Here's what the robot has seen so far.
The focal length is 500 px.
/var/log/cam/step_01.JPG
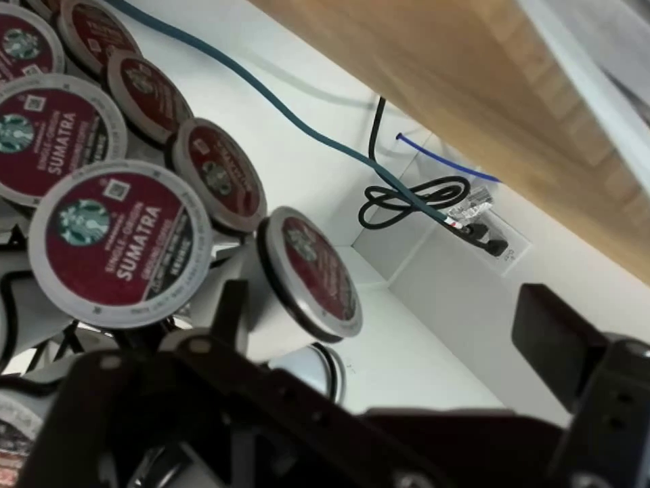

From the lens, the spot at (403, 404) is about 65.7 centimetres away.
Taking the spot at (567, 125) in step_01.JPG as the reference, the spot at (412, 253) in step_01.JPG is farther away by 77.3 centimetres.
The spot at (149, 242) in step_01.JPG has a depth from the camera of 14.1 centimetres.
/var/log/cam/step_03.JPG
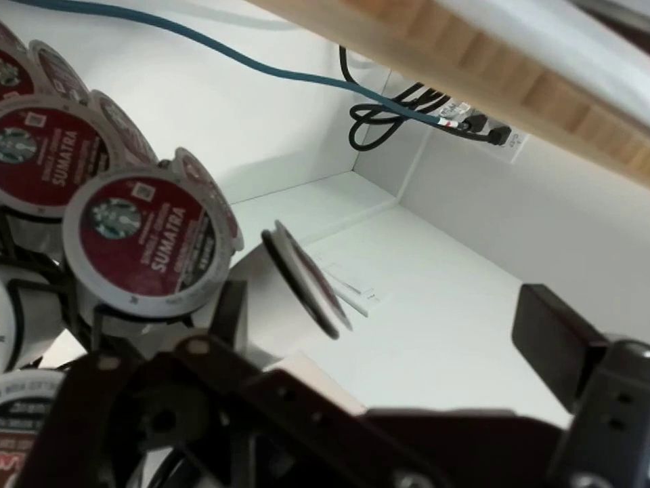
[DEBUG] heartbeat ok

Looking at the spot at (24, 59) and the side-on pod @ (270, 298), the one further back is the spot at (24, 59).
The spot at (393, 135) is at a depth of 85.7 centimetres.
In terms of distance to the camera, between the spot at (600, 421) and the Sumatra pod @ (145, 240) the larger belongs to the Sumatra pod @ (145, 240).
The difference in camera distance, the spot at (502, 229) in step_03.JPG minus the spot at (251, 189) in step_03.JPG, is 11.9 centimetres.
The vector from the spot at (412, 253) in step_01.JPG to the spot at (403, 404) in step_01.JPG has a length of 31.1 centimetres.
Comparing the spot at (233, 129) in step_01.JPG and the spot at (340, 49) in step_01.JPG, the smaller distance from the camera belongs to the spot at (340, 49) in step_01.JPG.
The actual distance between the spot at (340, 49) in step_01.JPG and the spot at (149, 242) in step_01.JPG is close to 14.9 centimetres.
